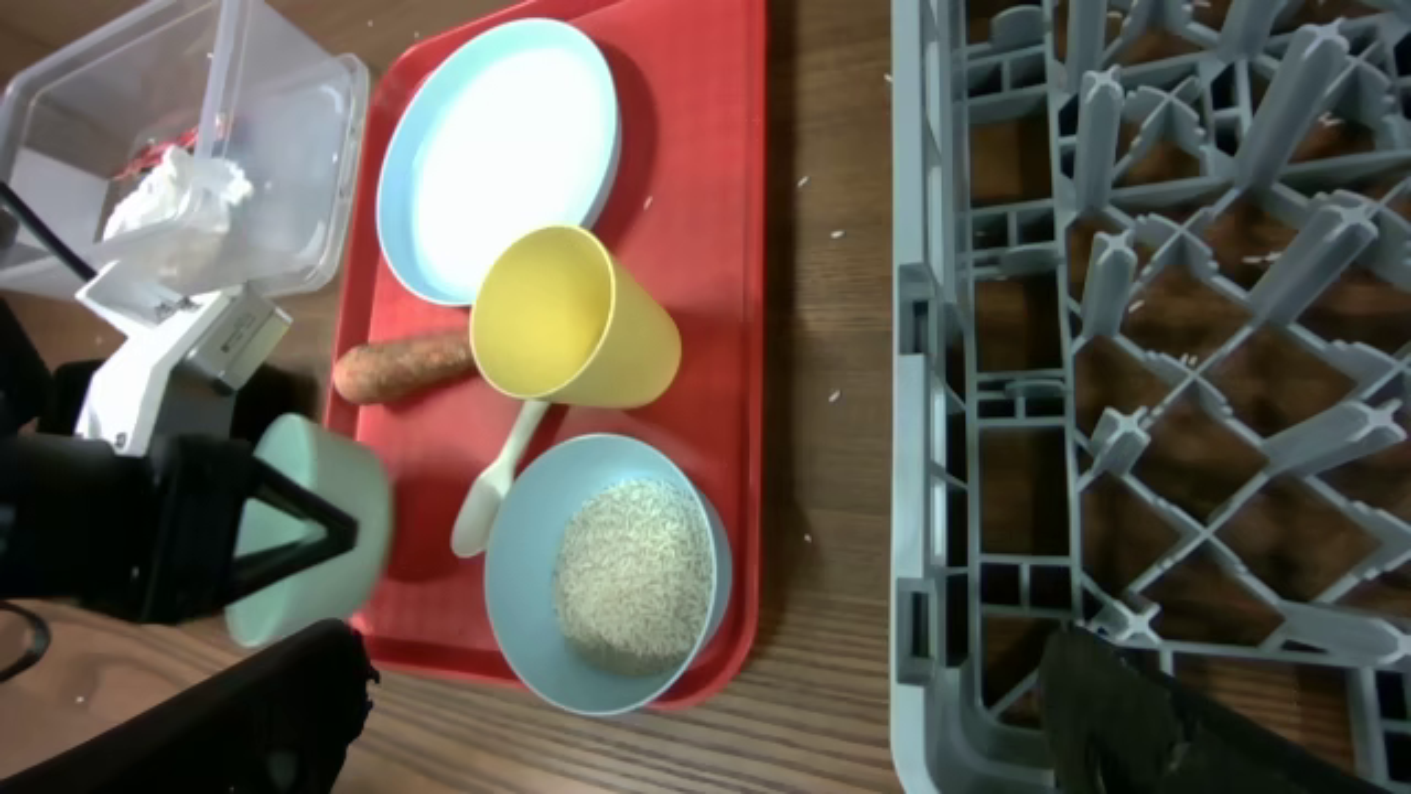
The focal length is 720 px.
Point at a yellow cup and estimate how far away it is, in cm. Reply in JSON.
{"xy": [576, 338], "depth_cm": 35.2}
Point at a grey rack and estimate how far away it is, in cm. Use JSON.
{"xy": [966, 84], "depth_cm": 31.2}
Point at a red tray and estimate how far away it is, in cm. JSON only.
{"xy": [677, 228], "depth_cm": 38.1}
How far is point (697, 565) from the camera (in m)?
0.326
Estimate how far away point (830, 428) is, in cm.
32.5
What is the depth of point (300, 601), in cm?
33.1
